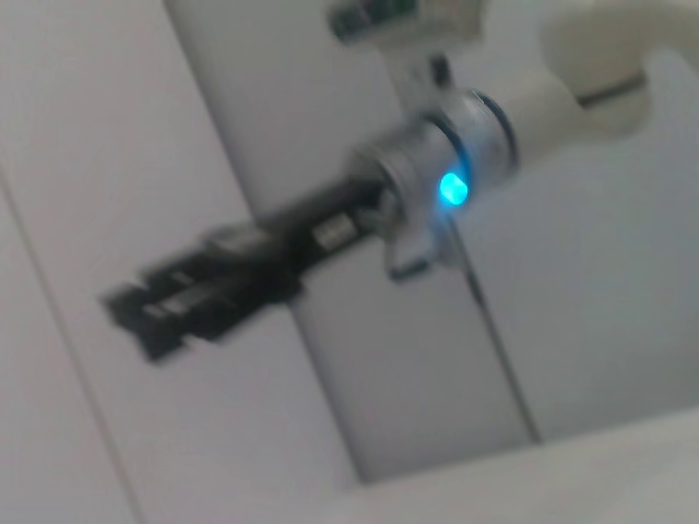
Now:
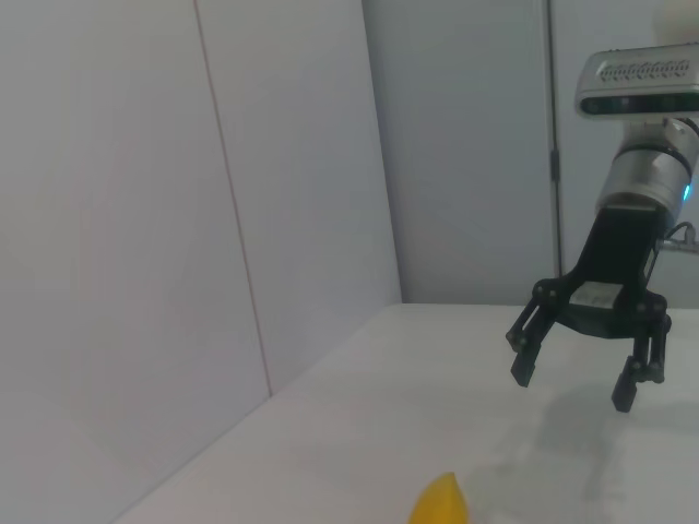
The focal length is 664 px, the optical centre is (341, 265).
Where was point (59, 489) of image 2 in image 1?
out of view
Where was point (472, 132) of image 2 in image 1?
[367, 265]
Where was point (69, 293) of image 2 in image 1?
out of view
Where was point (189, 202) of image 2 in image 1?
out of view
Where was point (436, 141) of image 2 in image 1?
[332, 283]
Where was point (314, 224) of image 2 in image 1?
[198, 405]
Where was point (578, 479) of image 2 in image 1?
out of view
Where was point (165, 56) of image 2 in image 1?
out of view
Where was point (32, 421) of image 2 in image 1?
out of view
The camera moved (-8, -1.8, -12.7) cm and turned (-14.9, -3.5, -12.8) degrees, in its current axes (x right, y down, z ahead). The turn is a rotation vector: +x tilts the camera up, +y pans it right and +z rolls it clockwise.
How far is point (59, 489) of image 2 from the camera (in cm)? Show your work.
Same point in image 1: out of view, so can't triangulate
Depth by eye: about 52.6 cm
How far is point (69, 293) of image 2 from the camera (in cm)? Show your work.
Same point in image 1: out of view, so can't triangulate
Depth by eye: about 53.1 cm
